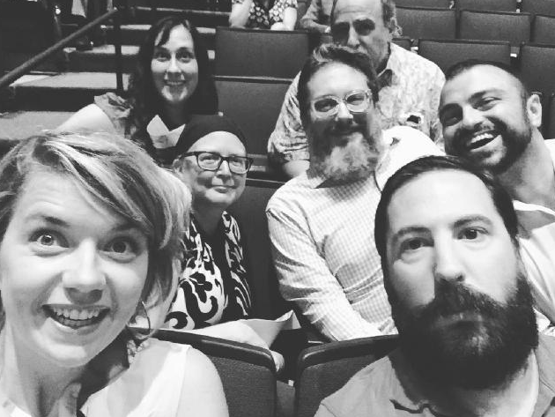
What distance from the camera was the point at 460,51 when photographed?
88.1 inches

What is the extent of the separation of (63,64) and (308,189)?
74.8 inches

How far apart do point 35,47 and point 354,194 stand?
75.8 inches

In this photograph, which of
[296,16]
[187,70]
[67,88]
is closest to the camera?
[187,70]

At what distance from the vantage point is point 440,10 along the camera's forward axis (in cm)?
277

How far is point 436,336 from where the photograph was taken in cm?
65

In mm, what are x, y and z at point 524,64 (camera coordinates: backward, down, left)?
(-2294, -546, -939)

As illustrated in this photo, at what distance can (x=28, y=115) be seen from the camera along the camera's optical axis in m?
2.10

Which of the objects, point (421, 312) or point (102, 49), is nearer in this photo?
point (421, 312)

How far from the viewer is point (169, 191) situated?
2.20ft

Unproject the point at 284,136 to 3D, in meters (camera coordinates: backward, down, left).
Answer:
(-1.66, -0.20, -0.02)

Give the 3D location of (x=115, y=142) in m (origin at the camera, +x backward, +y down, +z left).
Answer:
(-0.66, -0.07, 0.18)

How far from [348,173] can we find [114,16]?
1.44 metres

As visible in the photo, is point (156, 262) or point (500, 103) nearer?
point (156, 262)

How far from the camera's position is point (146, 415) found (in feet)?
2.12

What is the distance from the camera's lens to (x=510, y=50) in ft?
7.46

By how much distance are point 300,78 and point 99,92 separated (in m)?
1.29

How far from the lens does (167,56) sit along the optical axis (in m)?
1.54

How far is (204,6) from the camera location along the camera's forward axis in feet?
12.8

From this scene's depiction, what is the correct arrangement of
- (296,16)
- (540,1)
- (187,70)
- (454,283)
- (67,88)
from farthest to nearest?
(540,1)
(296,16)
(67,88)
(187,70)
(454,283)

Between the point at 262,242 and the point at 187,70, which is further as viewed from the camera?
the point at 187,70

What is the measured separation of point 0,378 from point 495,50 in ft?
6.83

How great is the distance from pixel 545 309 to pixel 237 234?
1.87 feet
